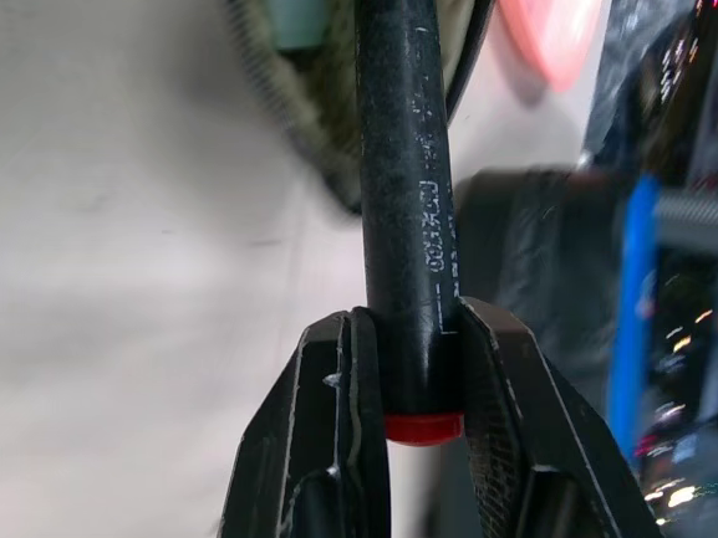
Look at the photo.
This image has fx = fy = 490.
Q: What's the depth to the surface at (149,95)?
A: 18.4 centimetres
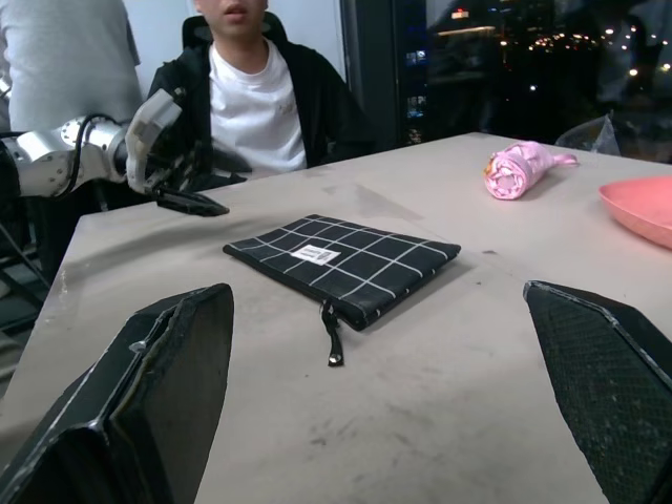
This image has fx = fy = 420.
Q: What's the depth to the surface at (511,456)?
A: 19.6 centimetres
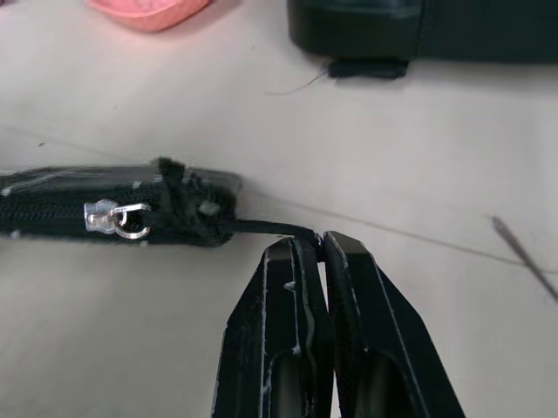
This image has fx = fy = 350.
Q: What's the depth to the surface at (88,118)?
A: 27.7 centimetres
